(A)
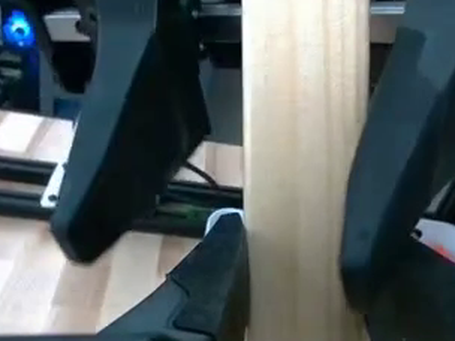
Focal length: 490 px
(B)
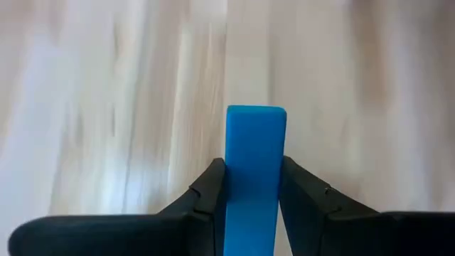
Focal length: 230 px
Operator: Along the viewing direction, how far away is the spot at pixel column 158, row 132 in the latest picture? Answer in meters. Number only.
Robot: 0.200
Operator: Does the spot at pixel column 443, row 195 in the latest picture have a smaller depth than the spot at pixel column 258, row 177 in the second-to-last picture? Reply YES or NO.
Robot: NO
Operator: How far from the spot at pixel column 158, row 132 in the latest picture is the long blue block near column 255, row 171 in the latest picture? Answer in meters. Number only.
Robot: 0.128
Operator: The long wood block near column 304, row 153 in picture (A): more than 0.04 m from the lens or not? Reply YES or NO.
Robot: YES
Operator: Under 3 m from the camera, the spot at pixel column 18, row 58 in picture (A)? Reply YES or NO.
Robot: YES
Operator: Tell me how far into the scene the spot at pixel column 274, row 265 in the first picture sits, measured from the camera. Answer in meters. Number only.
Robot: 0.098
